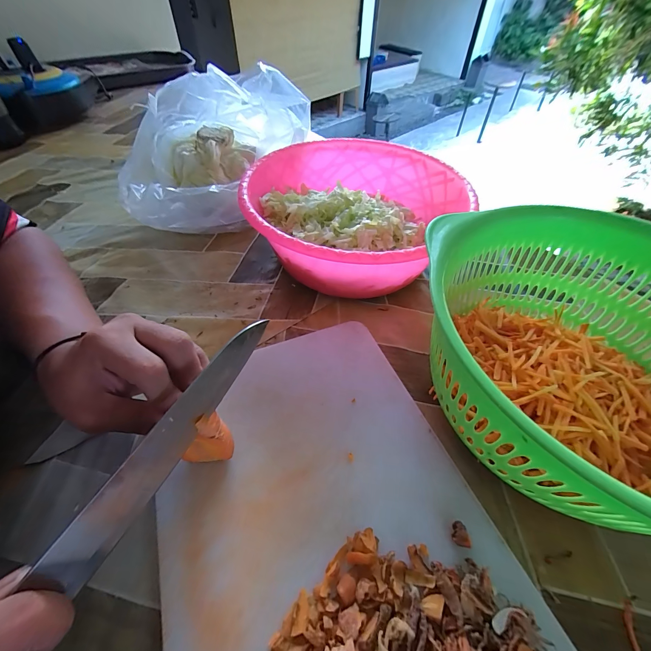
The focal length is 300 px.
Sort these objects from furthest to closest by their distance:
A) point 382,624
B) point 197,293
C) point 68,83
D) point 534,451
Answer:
1. point 68,83
2. point 197,293
3. point 382,624
4. point 534,451

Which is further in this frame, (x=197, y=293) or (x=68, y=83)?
(x=68, y=83)

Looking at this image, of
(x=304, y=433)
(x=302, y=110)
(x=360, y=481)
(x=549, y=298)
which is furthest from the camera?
(x=302, y=110)

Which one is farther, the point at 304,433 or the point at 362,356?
the point at 362,356

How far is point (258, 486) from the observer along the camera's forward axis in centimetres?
21.0

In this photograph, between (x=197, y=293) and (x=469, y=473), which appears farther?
(x=197, y=293)

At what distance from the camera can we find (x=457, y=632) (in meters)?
0.160

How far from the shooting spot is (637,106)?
1370 mm

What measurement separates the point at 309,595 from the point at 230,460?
3.69 inches

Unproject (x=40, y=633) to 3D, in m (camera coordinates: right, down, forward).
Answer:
(-0.116, 0.125, 0.123)

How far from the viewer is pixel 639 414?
0.687ft

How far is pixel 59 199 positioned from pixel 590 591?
0.696 metres

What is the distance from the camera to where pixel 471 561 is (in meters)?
0.183

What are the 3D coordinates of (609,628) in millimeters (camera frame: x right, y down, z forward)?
(162, 173, 172)

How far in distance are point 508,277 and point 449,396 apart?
14.6cm

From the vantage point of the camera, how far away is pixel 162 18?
91.1 cm

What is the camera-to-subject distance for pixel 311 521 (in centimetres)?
19.7

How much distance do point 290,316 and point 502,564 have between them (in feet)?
0.819

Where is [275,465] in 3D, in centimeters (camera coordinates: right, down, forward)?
(-3.6, 10.1, 21.8)

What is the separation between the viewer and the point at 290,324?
1.018 ft

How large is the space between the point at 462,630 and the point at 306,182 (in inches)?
17.16

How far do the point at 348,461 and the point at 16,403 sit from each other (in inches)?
10.84

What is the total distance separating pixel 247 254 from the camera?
37.9cm
